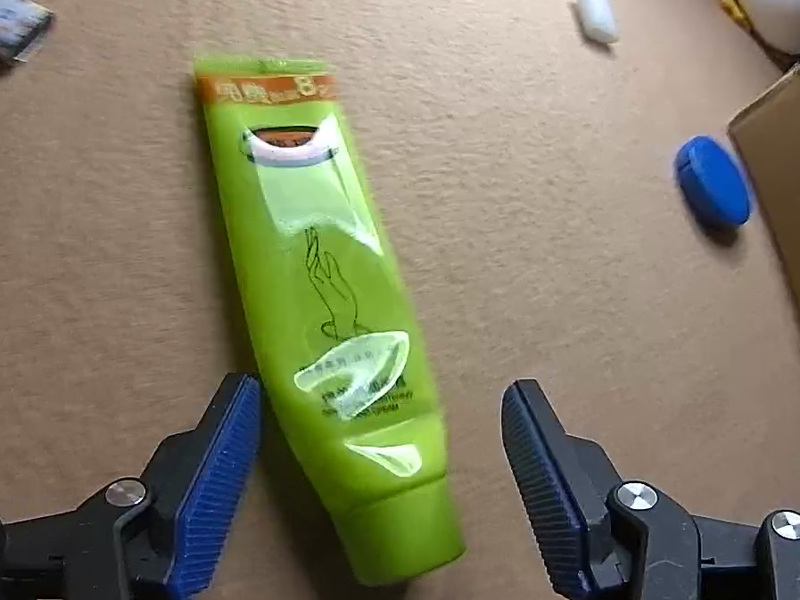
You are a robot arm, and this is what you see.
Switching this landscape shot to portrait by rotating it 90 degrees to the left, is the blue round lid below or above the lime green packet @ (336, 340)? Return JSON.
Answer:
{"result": "above"}
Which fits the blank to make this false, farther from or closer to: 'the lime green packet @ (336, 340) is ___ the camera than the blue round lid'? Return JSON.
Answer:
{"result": "farther from"}
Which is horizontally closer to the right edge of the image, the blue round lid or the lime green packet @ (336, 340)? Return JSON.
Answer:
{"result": "the blue round lid"}
